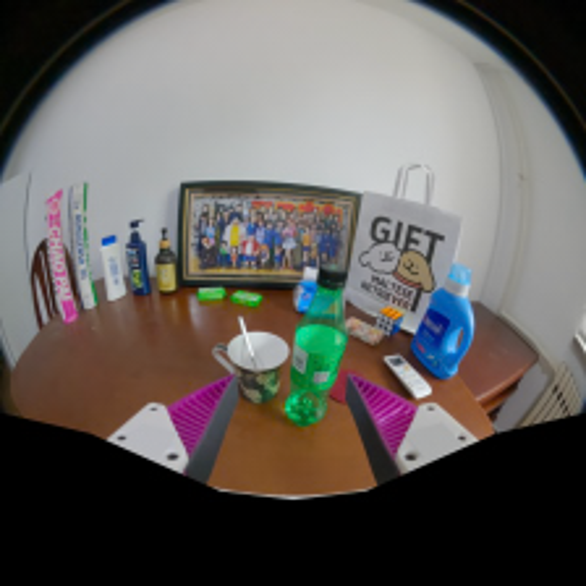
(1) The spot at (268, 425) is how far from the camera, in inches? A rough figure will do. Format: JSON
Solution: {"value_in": 12}
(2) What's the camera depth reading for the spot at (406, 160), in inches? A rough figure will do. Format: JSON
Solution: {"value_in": 29}
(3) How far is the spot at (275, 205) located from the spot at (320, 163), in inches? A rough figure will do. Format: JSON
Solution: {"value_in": 9}
